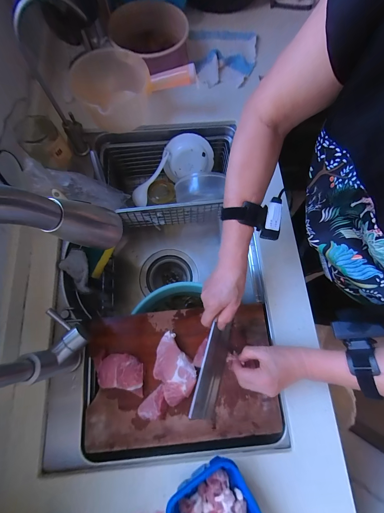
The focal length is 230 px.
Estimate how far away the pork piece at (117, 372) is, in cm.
44.4
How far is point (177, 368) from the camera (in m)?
0.43
